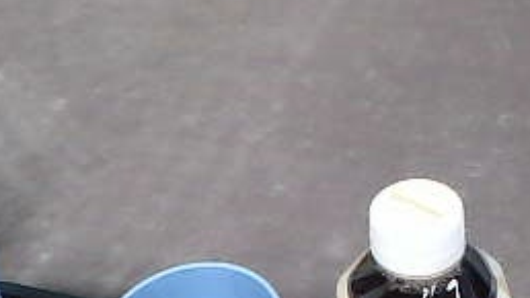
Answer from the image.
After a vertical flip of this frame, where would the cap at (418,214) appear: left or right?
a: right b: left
a
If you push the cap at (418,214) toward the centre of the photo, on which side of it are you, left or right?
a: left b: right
b
